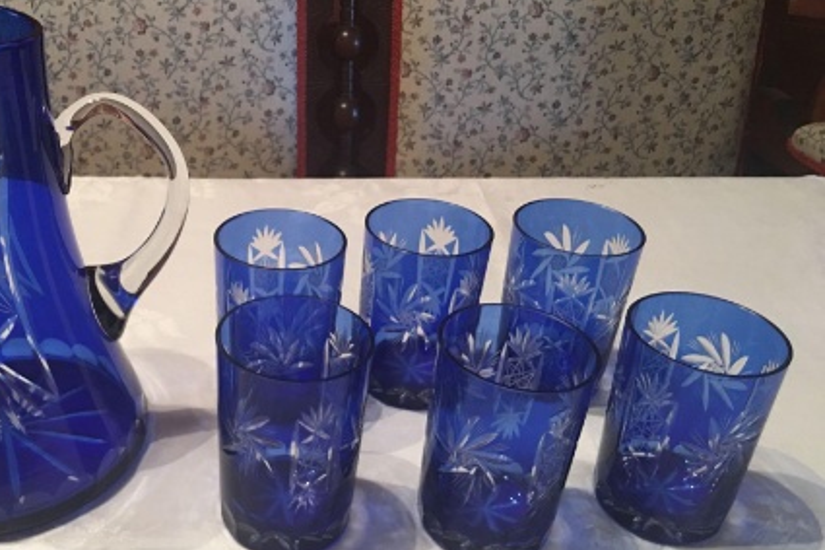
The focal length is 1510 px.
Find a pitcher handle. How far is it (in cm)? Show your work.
Pixel: (167, 228)
Edge pixels: (119, 337), (127, 98)
Span in pixels = √((127 - 119)² + (337 - 98)²) = 239 px
True span ≈ 11.1 cm
Distance = focal length · true span / span in pixels = 1510 · 11.1 / 239 = 70.1 cm
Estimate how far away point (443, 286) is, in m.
0.741
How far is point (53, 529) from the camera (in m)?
0.672
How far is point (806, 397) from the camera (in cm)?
77.8
